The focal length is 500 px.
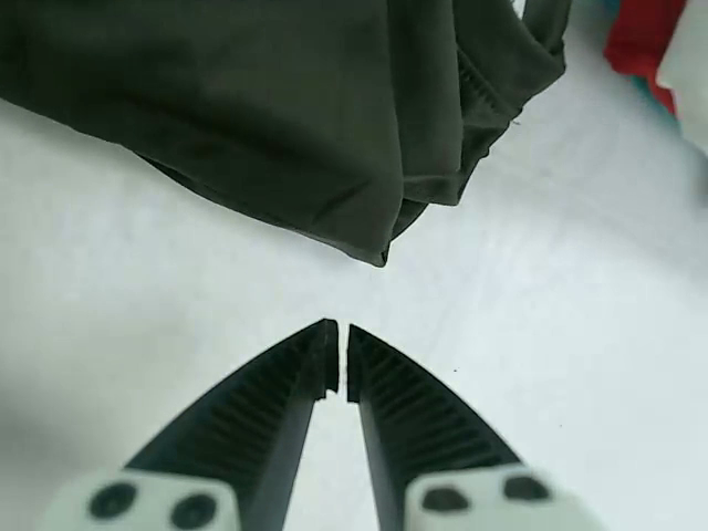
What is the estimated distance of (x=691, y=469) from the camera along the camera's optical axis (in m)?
0.223

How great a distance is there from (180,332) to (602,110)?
0.574 ft

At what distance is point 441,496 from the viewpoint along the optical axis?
7.4 cm

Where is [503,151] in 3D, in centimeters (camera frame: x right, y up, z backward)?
(5.1, 4.2, -18.1)

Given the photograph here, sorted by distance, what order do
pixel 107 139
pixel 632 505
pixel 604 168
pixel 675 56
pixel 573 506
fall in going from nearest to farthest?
pixel 573 506 → pixel 675 56 → pixel 107 139 → pixel 604 168 → pixel 632 505

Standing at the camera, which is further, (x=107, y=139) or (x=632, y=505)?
(x=632, y=505)

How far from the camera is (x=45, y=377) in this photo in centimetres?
18.7

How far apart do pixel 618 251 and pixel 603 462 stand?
9.4 cm

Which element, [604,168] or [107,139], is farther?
[604,168]

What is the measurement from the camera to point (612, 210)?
0.190 meters

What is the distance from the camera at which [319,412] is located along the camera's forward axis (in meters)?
0.200

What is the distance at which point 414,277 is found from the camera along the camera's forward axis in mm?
190

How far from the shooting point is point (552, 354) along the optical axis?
0.666 ft

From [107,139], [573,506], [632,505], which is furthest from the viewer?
[632,505]

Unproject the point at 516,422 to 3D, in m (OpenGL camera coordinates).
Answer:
(0.063, -0.065, -0.209)

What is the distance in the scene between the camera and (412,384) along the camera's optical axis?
0.345 ft

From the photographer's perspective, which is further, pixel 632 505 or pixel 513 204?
pixel 632 505

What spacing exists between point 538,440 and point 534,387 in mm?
25

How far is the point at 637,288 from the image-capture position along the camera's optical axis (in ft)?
0.653

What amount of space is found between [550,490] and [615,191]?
146mm

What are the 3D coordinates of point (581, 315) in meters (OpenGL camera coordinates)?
(0.087, -0.020, -0.200)

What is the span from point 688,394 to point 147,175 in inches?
9.19

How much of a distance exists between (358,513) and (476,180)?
14.6cm
